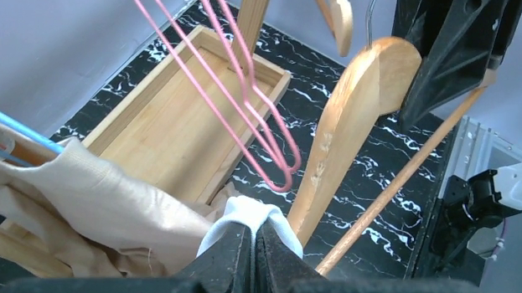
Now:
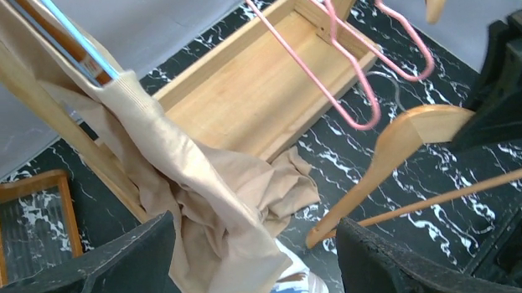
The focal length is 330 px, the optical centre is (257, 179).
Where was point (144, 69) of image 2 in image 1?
[50, 128]
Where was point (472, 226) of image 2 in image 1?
[404, 222]
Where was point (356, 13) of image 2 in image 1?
[261, 44]
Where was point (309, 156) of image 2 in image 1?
[246, 189]
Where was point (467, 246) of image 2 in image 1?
[405, 242]
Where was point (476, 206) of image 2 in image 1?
[403, 203]
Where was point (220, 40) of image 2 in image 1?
[131, 86]
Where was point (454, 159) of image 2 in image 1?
[376, 164]
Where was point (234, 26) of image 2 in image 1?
[142, 70]
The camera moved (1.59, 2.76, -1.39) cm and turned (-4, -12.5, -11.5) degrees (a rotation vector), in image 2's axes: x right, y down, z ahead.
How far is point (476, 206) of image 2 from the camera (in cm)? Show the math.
Match in image 1: (403, 203)
Lens distortion: small
With the camera's turn undone = (403, 203) rotated by (4, 12.5, 11.5) degrees = (491, 222)
Shift in y = 222 - 206 = 16 px
Pixels from centre = 222 - 179 = 43 px
Depth = (focal length × move down - pixels from centre × move ahead) / shift = (330 × 2.76 - 43 × (-1.39)) / 16 = (910.8 - (-59.77)) / 16 = 970.57 / 16 = 60.7 cm
